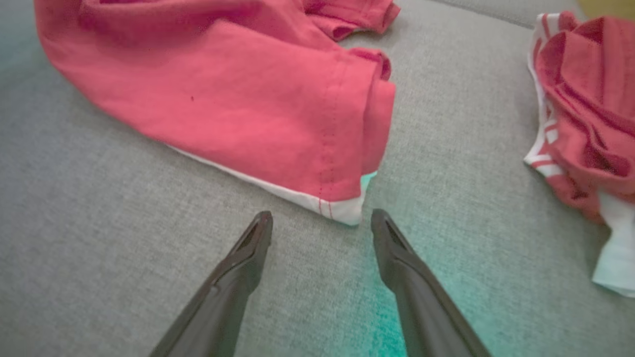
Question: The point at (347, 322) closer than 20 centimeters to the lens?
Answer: yes

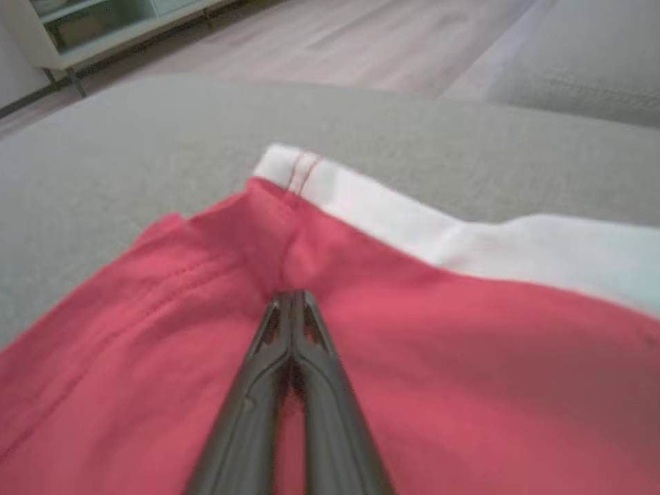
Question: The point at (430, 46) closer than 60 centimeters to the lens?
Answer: no

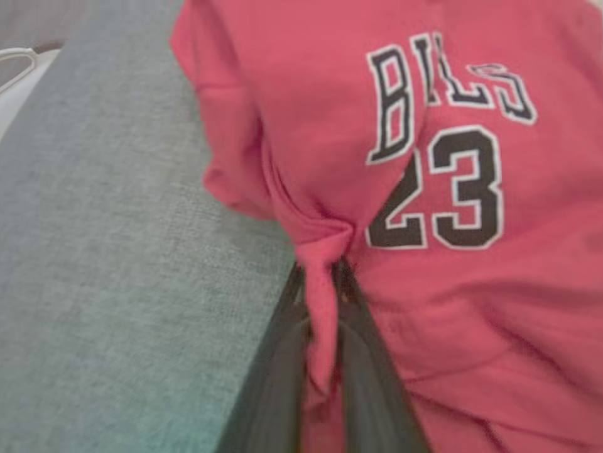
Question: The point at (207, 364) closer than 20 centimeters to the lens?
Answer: yes

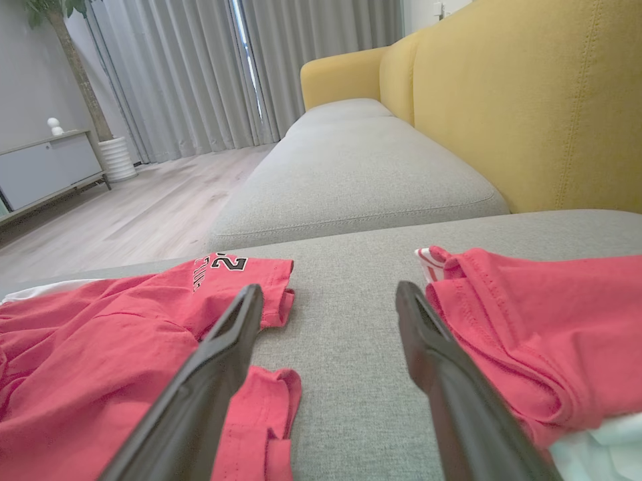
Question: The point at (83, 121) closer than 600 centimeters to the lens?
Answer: yes

